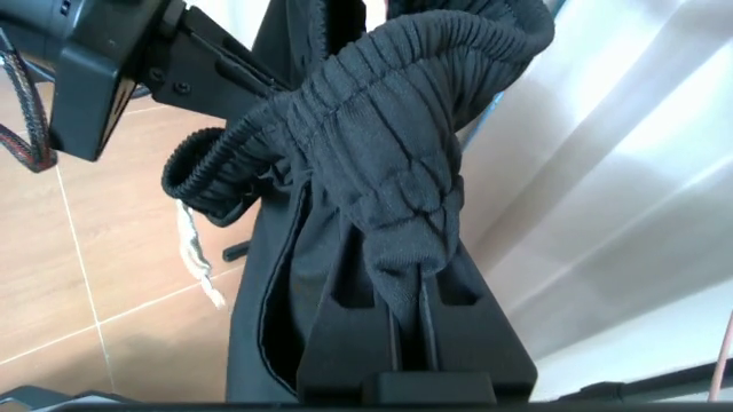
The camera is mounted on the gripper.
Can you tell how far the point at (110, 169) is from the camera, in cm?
134.8 cm

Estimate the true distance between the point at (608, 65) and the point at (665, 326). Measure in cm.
38.2 cm

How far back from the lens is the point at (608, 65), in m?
0.499 m

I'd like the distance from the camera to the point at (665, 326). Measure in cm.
52.3 cm

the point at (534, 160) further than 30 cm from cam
Yes

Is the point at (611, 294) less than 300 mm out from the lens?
No

